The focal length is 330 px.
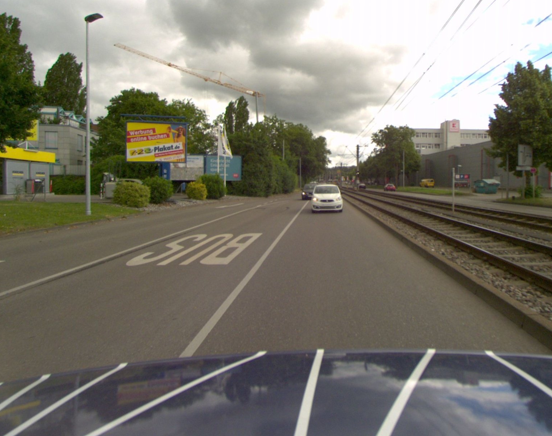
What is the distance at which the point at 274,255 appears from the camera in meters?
7.93

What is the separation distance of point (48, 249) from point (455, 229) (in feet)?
38.5

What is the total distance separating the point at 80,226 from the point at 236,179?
23880 millimetres

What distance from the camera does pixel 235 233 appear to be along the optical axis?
1170cm

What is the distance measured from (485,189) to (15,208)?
48.5 m

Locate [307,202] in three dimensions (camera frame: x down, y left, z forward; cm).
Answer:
(-137, -283, 2776)

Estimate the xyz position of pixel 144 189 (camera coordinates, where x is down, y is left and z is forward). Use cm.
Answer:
(-157, 677, 1848)

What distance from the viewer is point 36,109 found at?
50.8ft

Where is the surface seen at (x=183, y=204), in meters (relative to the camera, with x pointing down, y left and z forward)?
(-0.98, 5.85, 22.52)

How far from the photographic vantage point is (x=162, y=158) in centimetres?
2264

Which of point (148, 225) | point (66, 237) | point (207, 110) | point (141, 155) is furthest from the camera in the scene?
point (207, 110)

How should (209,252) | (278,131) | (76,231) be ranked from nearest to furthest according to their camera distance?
(209,252) < (76,231) < (278,131)

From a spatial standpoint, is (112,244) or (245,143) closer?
(112,244)

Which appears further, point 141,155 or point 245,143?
point 245,143

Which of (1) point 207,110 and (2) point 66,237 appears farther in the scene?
(1) point 207,110

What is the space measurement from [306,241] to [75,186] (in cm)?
3323

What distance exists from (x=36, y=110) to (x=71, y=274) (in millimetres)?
11934

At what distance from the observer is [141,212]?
17.8m

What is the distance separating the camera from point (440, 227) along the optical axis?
1088 cm

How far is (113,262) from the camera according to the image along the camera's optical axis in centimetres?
813

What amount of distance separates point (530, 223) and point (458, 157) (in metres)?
68.1

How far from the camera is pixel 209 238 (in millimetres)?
10795

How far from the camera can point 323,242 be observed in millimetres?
9021
